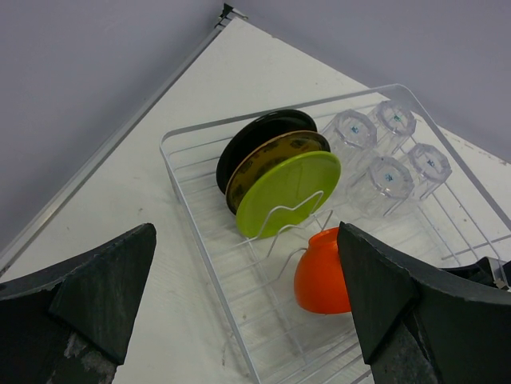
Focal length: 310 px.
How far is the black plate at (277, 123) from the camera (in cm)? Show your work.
Actual span ≈ 12.8 cm
Edges: (216, 172), (304, 113)
Span in the image = √((304 - 216)² + (172 - 113)²) = 106 px
Distance from the camera = focal length × actual span / span in the image = 310 × 12.8 / 106 = 37.4 cm
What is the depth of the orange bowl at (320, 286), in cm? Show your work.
Actual span ≈ 8.4 cm
Edges: (312, 237), (324, 313)
Span in the image = √((324 - 312)² + (313 - 237)²) = 77 px
Distance from the camera = focal length × actual span / span in the image = 310 × 8.4 / 77 = 33.8 cm
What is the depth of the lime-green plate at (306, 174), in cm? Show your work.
Actual span ≈ 14.6 cm
Edges: (239, 230), (336, 157)
Span in the image = √((336 - 239)² + (230 - 157)²) = 121 px
Distance from the camera = focal length × actual span / span in the image = 310 × 14.6 / 121 = 37.4 cm
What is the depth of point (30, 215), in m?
0.39
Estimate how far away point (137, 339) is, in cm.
34.2
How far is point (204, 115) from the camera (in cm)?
51.0
